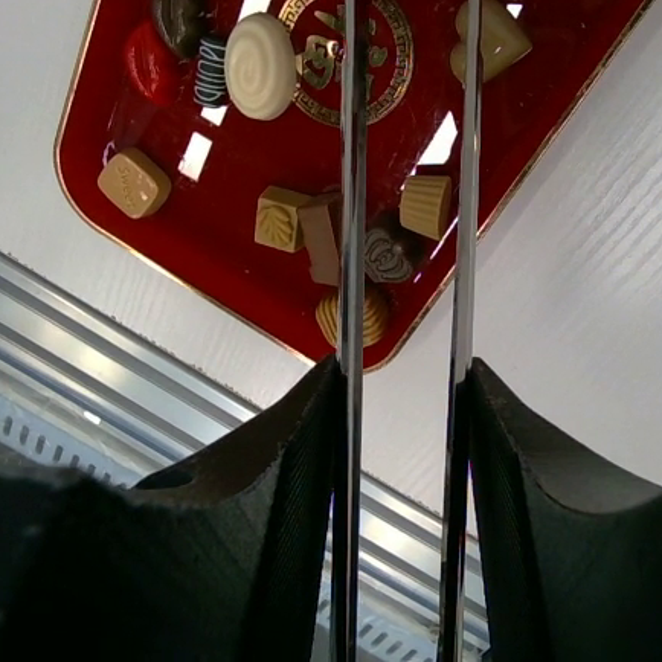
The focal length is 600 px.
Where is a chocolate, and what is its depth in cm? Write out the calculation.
Pixel: (179, 6)
Endpoints: (153, 12), (205, 12)
Size in pixels = 205 − 153 = 52 px
True size ≈ 1.9 cm
Distance = focal length × true size ÷ size in pixels = 600 × 1.9 ÷ 52 = 21.9 cm
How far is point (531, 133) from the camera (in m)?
0.22
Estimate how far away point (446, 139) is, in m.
0.23
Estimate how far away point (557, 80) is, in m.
0.21
